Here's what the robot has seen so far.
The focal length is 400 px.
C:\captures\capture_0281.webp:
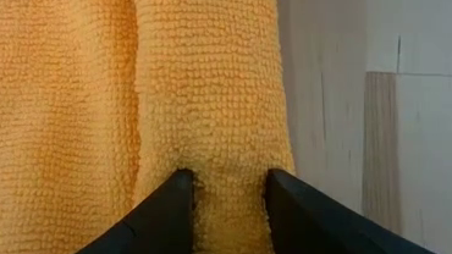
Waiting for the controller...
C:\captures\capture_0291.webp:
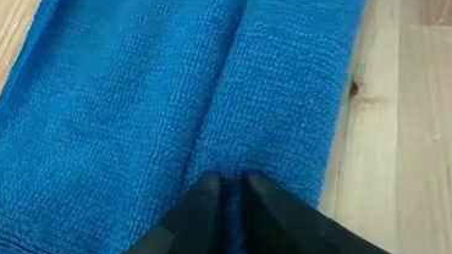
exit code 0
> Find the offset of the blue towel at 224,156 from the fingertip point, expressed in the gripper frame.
0.00 m left; 0.01 m up; 0.00 m forward
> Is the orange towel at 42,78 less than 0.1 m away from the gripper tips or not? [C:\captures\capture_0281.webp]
Yes
